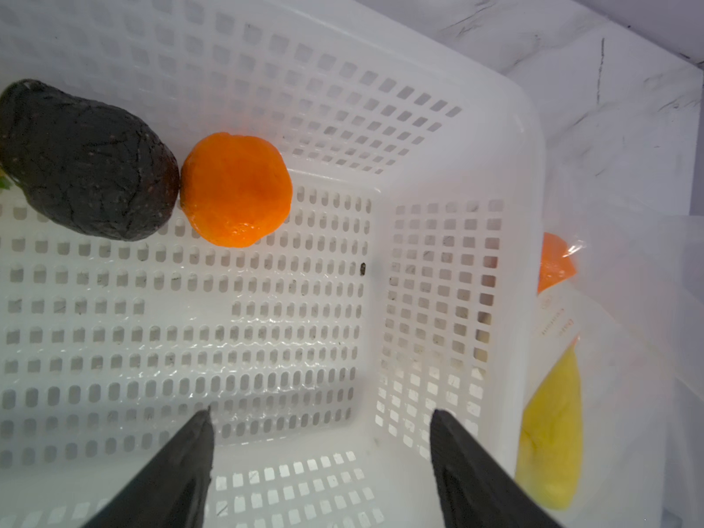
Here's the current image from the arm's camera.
Suppose the dark avocado gets bumped rightward in the photo. Does that move it toward the centre? Return JSON. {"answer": "yes"}
If this photo were rotated a quarter turn anticlockwise, which part would the dark avocado end up in, top or bottom? Return JSON. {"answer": "bottom"}
